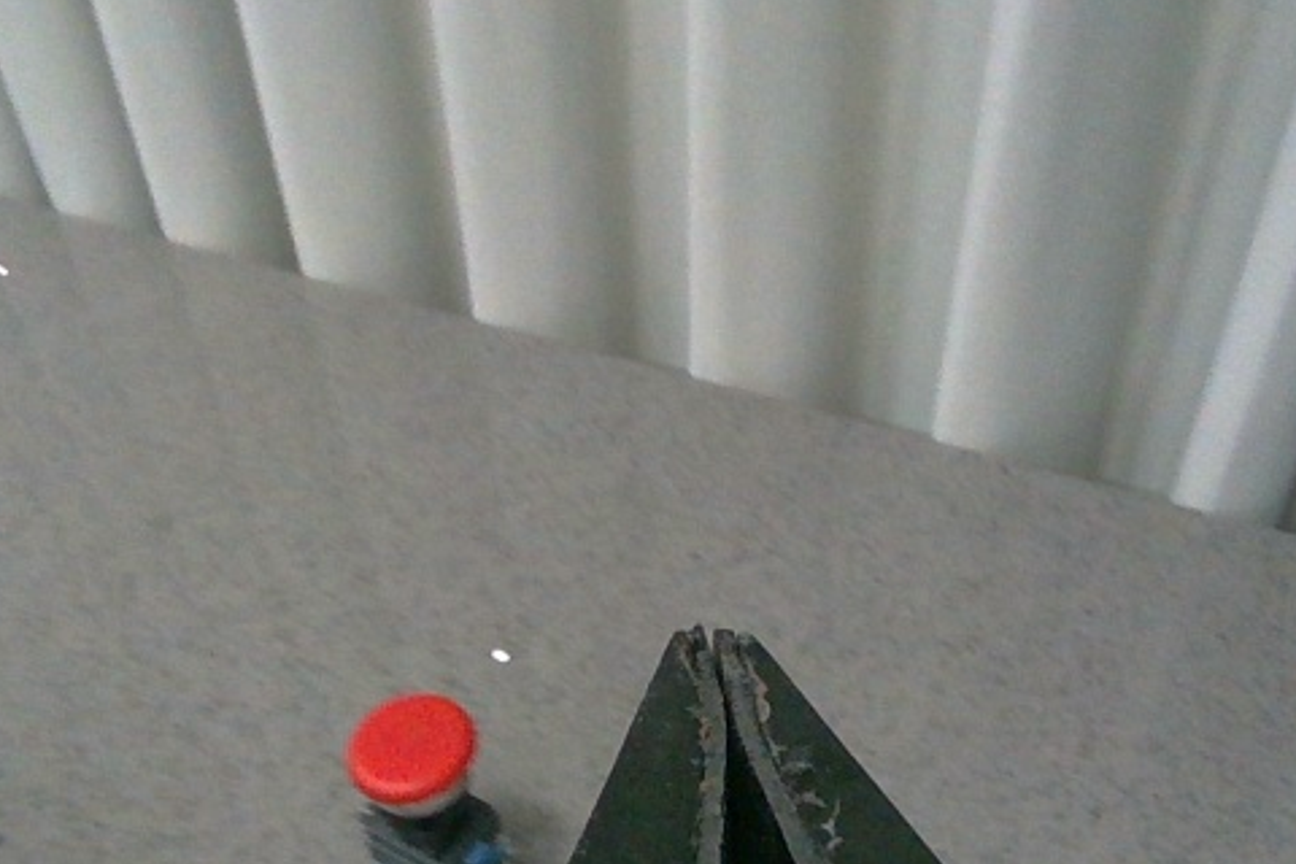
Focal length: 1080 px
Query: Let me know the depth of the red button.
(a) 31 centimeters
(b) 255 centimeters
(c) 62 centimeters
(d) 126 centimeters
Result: (a)
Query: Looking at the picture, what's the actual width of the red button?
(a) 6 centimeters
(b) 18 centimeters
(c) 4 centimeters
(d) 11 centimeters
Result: (c)
